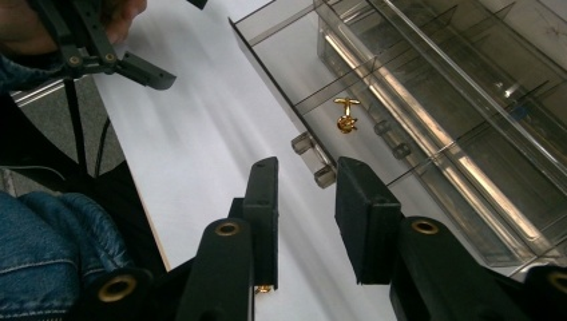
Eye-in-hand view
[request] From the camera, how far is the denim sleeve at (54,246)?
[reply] 25.0 centimetres.
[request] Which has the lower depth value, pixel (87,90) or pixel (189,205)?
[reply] Pixel (189,205).
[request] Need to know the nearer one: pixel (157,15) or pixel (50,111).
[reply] Pixel (157,15).
